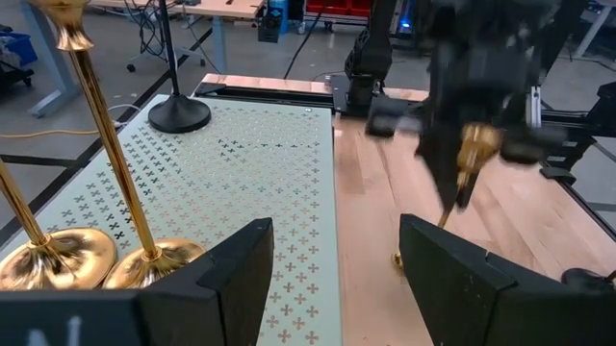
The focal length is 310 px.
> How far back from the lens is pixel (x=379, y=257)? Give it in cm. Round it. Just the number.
42
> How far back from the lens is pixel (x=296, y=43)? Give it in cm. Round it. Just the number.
386
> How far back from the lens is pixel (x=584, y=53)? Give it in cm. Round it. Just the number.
441
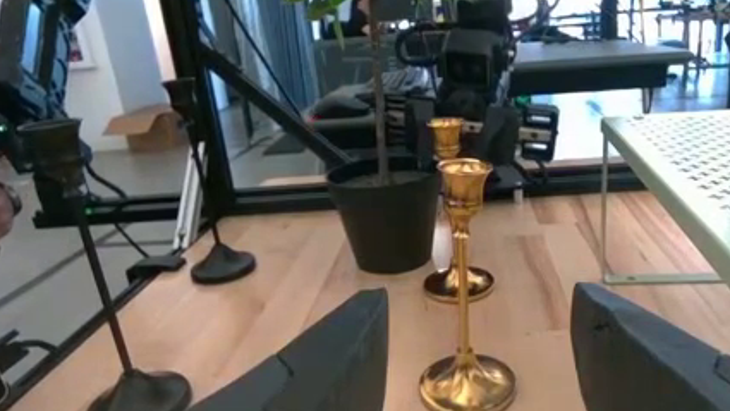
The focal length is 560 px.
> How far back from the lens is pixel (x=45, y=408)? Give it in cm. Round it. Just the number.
43
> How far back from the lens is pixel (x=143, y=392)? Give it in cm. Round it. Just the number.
41
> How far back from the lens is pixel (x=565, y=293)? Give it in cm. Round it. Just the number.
48
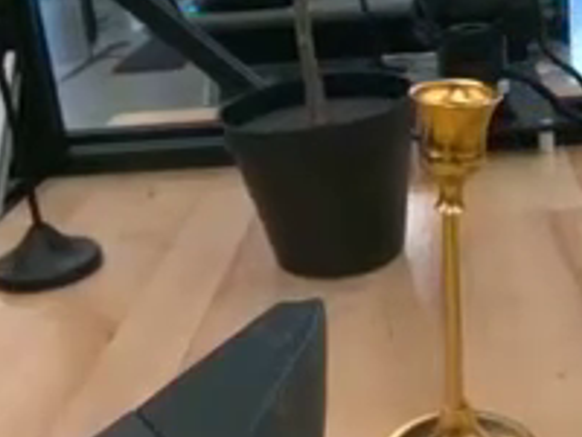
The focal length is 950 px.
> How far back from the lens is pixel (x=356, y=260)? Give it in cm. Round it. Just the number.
57
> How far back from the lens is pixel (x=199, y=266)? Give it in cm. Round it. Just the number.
61
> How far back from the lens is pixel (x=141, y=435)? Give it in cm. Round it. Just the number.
7
